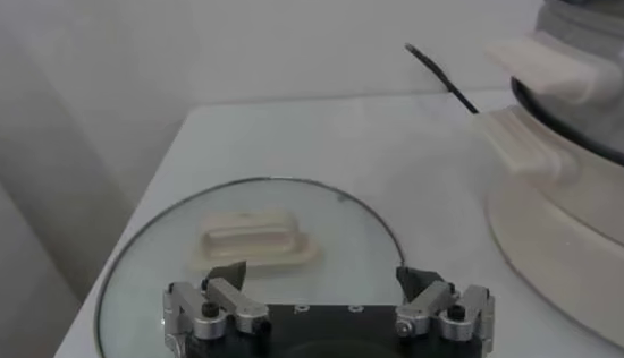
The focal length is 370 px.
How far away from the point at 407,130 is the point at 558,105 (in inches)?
11.38

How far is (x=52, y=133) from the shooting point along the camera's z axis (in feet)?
2.135

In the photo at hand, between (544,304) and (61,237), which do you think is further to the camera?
(61,237)

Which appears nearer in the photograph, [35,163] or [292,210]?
[292,210]

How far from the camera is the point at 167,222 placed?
400mm

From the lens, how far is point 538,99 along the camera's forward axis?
28.6 centimetres

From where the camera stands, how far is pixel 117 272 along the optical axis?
34.8 cm

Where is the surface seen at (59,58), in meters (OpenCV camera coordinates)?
(-0.401, -0.192, 0.578)

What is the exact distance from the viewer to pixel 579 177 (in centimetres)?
25.7

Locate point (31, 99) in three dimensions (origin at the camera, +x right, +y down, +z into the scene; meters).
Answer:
(-0.475, -0.135, 0.613)

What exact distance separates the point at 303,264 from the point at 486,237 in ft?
0.616

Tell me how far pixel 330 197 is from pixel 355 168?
2.86 inches

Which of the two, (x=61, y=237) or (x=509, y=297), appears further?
(x=61, y=237)

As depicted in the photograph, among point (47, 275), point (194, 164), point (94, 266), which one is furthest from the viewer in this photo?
point (94, 266)

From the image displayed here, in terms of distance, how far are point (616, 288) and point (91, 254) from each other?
3.016 ft

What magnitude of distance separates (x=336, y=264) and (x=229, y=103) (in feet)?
1.281

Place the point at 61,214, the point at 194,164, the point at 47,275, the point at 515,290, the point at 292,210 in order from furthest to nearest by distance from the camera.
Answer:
1. the point at 61,214
2. the point at 47,275
3. the point at 194,164
4. the point at 292,210
5. the point at 515,290

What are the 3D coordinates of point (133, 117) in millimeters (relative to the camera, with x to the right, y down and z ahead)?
(-312, -108, 642)

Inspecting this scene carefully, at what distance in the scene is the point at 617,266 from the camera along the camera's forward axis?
0.843 ft

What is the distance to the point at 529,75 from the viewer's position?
233mm

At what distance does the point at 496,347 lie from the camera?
0.945 ft

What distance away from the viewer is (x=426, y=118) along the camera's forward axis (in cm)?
58.0

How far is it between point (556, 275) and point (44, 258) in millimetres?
751
